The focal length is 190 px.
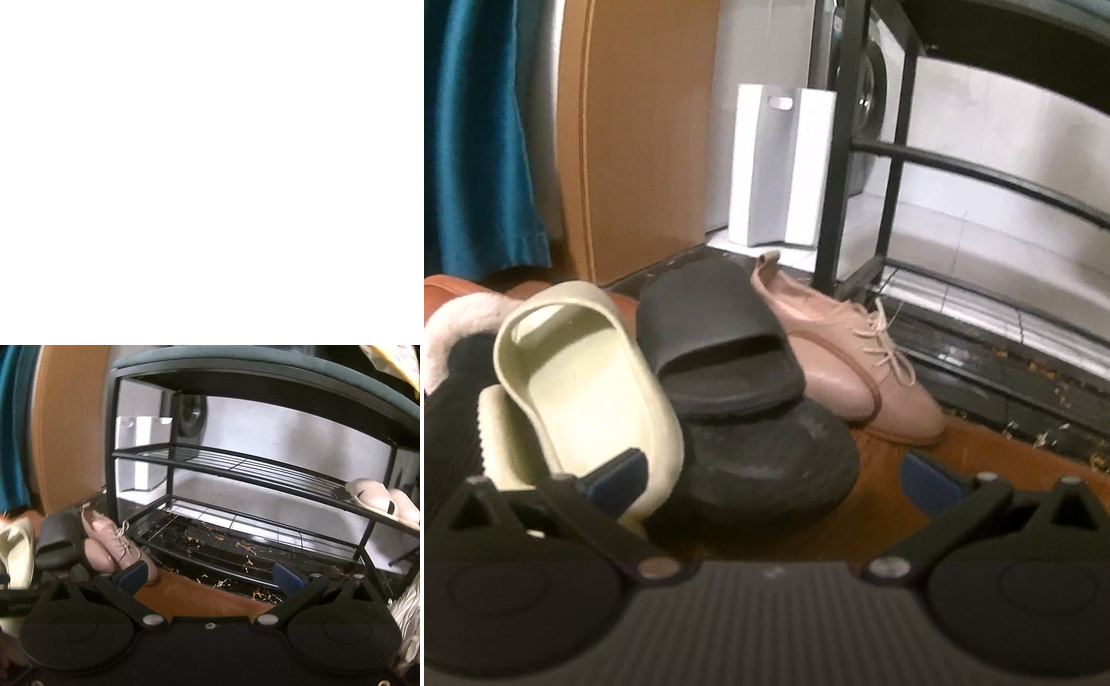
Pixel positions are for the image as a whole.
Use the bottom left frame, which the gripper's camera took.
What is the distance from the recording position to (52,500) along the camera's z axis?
22.18 inches

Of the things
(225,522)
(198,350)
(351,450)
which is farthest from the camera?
(351,450)

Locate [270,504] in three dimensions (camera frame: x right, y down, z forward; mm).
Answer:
(301, -53, 946)

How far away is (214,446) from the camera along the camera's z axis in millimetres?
1712

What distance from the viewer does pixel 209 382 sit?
381mm

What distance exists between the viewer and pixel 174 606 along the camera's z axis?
0.363 m

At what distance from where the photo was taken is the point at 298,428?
1.408 meters

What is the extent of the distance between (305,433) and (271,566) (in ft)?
4.475

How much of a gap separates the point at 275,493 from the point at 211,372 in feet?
2.974

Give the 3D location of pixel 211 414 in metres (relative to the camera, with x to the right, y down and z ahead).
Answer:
(0.009, -0.910, 1.607)

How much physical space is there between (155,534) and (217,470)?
0.343m

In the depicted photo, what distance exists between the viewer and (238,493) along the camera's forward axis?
101.4 cm

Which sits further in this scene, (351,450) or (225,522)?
(351,450)

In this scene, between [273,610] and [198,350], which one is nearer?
[273,610]

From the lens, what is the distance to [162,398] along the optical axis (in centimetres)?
108.4

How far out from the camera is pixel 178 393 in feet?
1.760

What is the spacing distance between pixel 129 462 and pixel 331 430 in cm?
154.8
